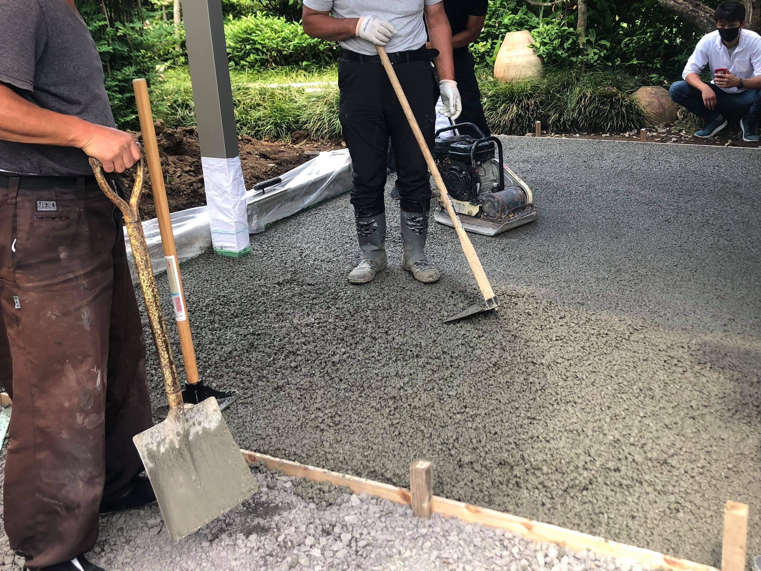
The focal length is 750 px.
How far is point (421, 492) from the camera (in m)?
2.094
